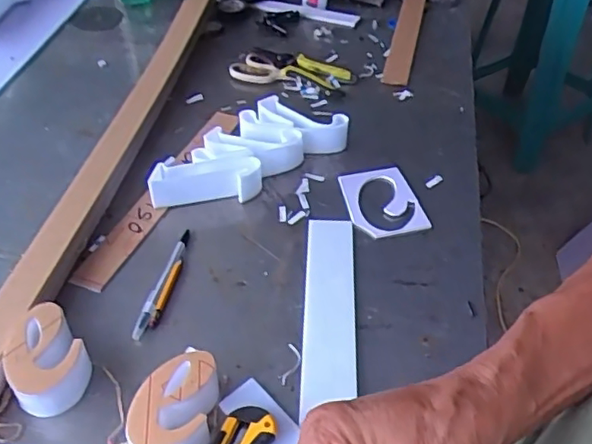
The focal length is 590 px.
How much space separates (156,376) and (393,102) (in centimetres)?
55.6

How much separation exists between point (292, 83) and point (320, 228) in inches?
11.88

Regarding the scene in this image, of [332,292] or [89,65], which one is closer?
[332,292]

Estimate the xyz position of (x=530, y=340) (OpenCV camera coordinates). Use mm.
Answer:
(118, 59, 296)

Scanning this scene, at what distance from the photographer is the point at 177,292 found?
23.96 inches

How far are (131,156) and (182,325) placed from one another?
268mm

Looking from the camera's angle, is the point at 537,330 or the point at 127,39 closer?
the point at 537,330

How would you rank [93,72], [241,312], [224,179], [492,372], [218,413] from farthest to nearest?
[93,72]
[224,179]
[241,312]
[218,413]
[492,372]

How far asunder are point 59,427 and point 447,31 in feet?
2.879

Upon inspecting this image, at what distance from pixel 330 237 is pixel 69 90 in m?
0.477

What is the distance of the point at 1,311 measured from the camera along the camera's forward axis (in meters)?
0.558

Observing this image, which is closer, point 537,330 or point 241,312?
point 537,330

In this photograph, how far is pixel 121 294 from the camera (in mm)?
606

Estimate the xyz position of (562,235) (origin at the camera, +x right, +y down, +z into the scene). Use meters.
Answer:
(0.889, 0.044, 1.969)

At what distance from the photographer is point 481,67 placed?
2076 mm

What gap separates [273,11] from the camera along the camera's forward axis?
1.040 metres

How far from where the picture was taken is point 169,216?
0.691 meters

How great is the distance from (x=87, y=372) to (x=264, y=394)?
166 mm

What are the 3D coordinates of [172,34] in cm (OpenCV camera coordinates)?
(-19.6, -29.7, 93.6)

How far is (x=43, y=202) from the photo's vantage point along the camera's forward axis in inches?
27.46

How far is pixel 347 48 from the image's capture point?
3.152 feet

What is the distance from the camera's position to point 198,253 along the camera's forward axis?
649 mm

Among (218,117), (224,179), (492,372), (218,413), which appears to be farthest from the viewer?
(218,117)
